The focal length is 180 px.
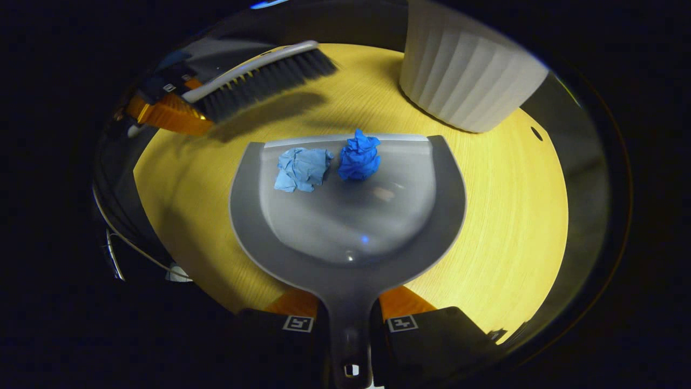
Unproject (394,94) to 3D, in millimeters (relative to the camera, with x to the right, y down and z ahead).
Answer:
(75, -185, 215)

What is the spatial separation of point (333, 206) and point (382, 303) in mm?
101

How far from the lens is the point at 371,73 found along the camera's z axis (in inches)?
9.39

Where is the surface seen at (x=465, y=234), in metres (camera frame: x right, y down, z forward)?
(0.120, 0.040, 0.141)

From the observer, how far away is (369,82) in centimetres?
22.7

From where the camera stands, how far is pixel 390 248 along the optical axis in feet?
0.47

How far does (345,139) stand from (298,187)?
0.07 m

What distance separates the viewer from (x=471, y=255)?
132 millimetres

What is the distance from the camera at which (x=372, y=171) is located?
15.7 centimetres

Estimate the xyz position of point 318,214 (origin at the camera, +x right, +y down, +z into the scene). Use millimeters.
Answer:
(-26, 16, 155)

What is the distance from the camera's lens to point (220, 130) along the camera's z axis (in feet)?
0.70

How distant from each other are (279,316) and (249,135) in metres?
0.24

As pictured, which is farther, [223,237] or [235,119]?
[235,119]

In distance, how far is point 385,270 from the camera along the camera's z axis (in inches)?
4.71

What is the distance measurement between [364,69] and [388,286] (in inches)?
15.09

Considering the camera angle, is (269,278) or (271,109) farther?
(271,109)

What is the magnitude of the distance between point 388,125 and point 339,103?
8.3 centimetres

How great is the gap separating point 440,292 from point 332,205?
0.472ft

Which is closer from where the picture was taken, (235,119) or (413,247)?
(413,247)

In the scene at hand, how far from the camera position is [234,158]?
0.626 ft

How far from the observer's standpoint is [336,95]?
8.60 inches
